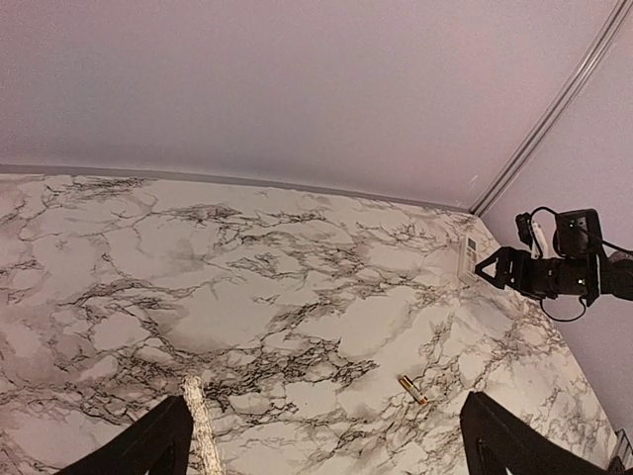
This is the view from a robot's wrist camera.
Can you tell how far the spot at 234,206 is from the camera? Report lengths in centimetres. 47.3 cm.
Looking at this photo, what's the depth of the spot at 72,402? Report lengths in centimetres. 21.1 cm.
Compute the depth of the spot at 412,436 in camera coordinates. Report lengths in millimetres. 328 mm.
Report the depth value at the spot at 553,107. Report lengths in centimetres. 66.9 cm.
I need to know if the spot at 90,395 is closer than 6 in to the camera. No.
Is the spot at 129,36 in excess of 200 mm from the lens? Yes.
